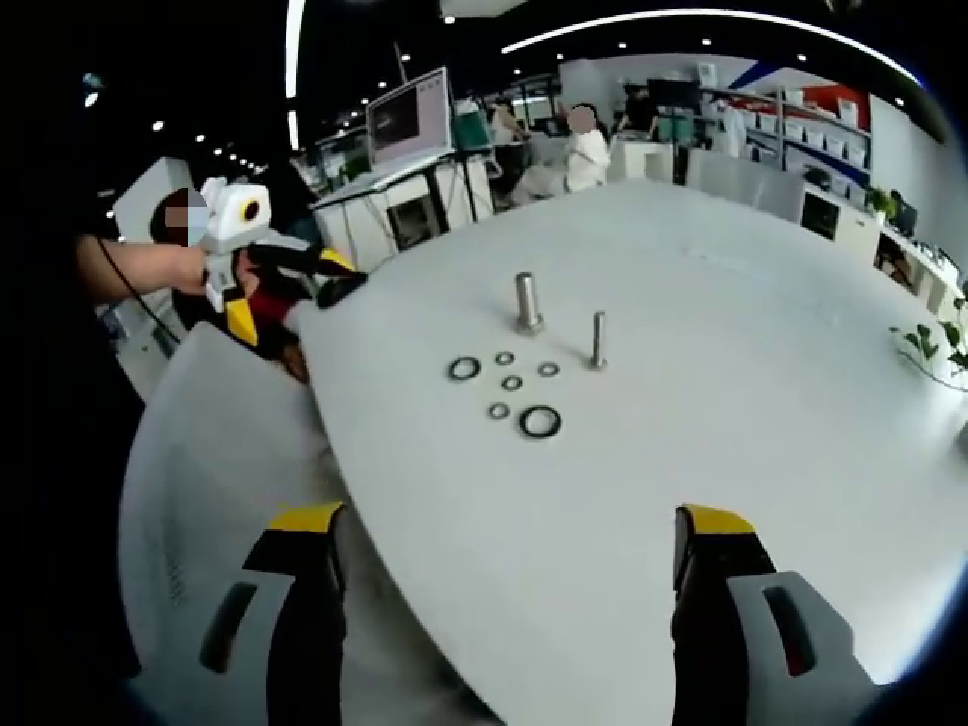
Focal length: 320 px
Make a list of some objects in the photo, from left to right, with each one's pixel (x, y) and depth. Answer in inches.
computer monitor: [412, 118]; 24.9 in
silver metal bolt: [530, 321]; 13.0 in
silver metal bolt: [598, 362]; 11.2 in
white desk: [628, 158]; 99.1 in

